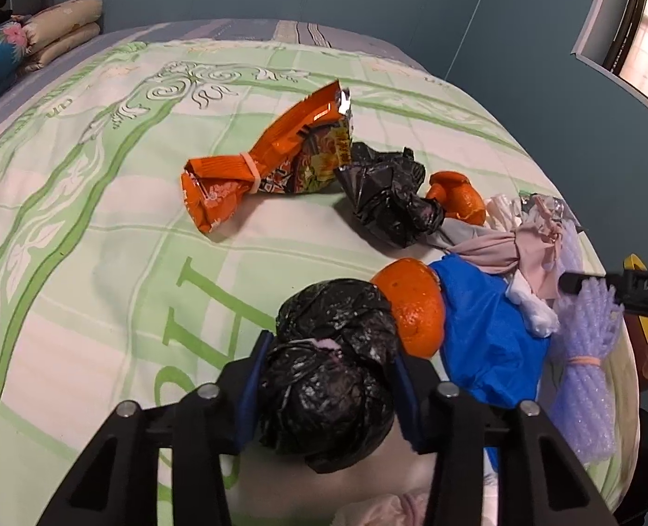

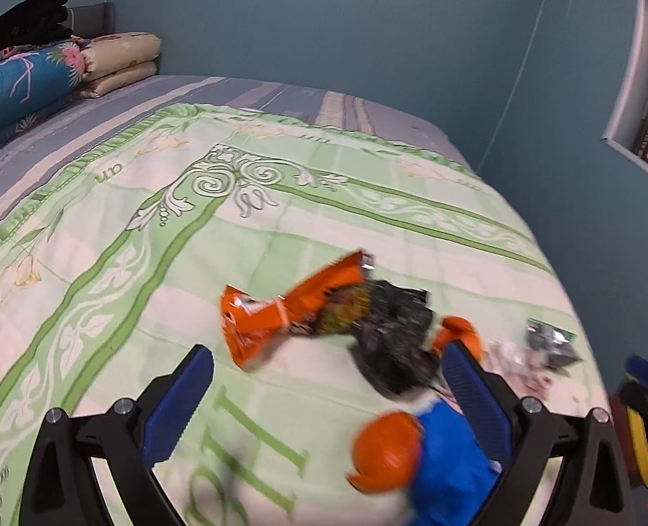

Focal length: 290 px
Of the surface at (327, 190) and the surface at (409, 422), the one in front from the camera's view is the surface at (409, 422).
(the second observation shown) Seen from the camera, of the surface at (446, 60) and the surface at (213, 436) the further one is the surface at (446, 60).
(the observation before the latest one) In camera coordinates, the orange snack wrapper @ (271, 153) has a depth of 17.8 cm.
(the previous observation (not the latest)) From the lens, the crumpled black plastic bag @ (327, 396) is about 8.4 cm away.
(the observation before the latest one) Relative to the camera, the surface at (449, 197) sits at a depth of 21.6 cm.
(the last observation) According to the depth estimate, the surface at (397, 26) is 104.3 cm from the camera.
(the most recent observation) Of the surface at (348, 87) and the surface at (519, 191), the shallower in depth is the surface at (519, 191).
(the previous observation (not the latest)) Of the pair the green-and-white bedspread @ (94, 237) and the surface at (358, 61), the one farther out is the surface at (358, 61).
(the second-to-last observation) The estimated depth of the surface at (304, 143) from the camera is 18.6 cm.
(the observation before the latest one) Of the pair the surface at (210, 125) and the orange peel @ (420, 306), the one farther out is the surface at (210, 125).
